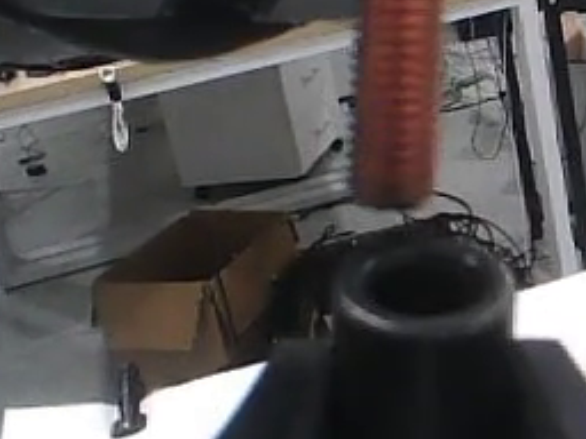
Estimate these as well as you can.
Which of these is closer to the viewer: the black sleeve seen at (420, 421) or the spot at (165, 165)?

black sleeve seen at (420, 421)

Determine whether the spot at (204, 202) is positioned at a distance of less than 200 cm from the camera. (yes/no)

No.

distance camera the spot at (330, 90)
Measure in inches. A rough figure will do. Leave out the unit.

137

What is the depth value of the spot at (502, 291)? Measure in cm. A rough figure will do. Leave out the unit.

11

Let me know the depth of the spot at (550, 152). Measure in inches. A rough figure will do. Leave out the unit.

79

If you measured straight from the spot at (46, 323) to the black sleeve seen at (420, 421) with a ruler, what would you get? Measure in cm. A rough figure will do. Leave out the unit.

272

